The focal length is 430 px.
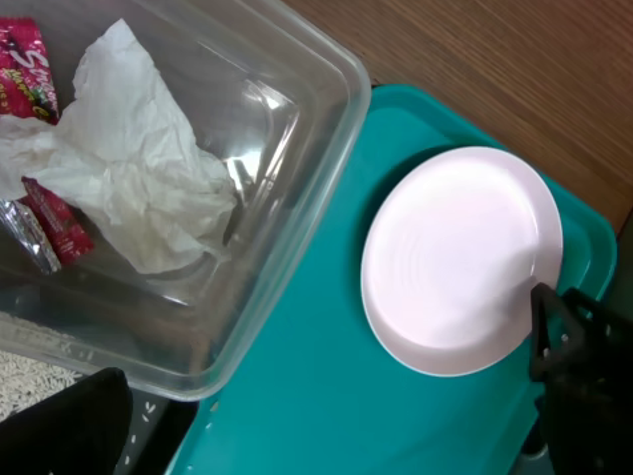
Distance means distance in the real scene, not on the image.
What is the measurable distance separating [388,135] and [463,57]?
8.7 cm

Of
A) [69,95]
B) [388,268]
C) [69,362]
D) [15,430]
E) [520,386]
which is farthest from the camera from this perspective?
[520,386]

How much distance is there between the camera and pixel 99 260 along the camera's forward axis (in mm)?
280

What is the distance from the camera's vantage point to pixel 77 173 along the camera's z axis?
0.749 ft

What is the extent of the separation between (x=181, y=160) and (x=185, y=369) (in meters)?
0.122

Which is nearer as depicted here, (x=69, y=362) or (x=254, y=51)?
(x=69, y=362)

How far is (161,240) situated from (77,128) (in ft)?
0.239

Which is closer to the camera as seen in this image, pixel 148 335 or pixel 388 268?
pixel 148 335

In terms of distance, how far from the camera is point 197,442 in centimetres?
32.4

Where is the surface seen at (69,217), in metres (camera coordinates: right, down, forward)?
(-0.135, -0.011, 0.243)

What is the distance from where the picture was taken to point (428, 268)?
0.346 m

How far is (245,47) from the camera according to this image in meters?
0.277

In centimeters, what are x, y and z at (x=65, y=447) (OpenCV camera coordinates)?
(-4.3, 3.6, 7.6)

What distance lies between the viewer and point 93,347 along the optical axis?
0.203m

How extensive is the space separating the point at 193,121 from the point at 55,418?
237mm

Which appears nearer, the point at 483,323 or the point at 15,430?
the point at 15,430

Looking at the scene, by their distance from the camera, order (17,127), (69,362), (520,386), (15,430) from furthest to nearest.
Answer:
(520,386) > (17,127) > (69,362) > (15,430)

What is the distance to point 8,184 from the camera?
0.219 meters

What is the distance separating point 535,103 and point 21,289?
40.1 cm

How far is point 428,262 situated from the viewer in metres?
0.344

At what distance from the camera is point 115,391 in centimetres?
9.1

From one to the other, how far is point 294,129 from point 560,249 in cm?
24.7

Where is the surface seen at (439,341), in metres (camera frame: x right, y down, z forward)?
(0.104, 0.088, 0.359)
